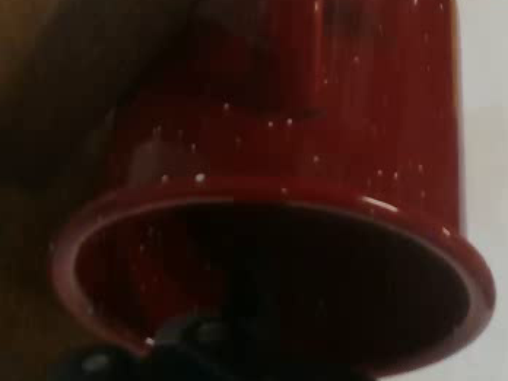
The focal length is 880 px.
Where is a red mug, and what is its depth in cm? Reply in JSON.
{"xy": [285, 158], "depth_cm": 16.9}
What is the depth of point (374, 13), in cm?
19.9
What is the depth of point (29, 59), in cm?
18.9
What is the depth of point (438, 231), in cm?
17.6
